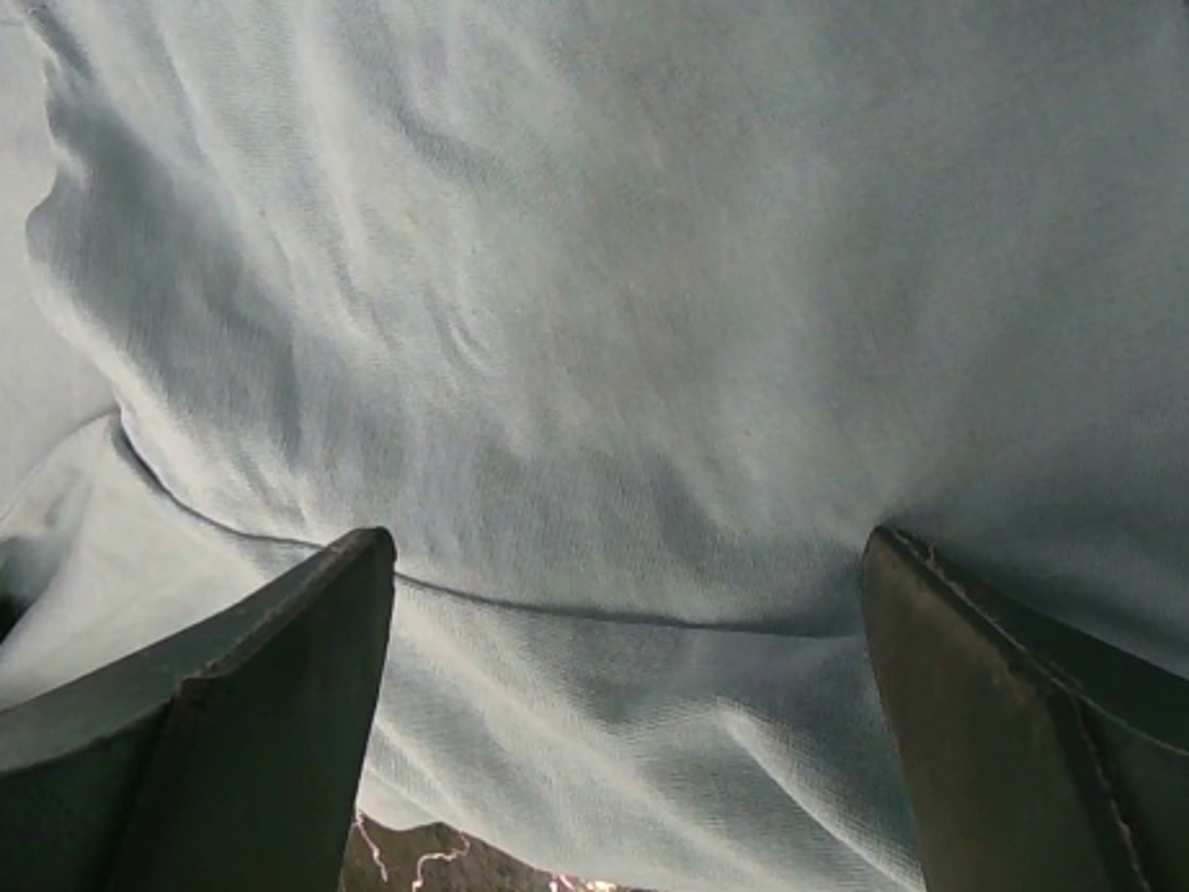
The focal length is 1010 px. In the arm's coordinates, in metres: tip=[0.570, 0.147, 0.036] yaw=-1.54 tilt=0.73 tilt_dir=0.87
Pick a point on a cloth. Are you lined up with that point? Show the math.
Cloth: at (630, 199)
Spot straight below the gripper: (657, 524)
Gap right in the picture ≈ -0.008 m
Gap up in the picture ≈ 0.048 m
Picture right, in the arm's axes = (cos(yaw), sin(yaw)) = (cos(-1.54), sin(-1.54)) = (0.031, -1.000)
Picture up, in the arm's axes = (-sin(yaw), cos(yaw)) = (1.000, 0.031)
Move = gap right × picture right + gap up × picture up = -0.008 × (0.031, -1.000) + 0.048 × (1.000, 0.031) = (0.048, 0.009) m
Goal = tip + move = (0.570, 0.147) + (0.048, 0.009) = (0.618, 0.156) m
Length of the move = √(0.048² + 0.009²) = 0.049 m
Lined up (within 0.02 m)? 0.049 ≥ 0.02, so no
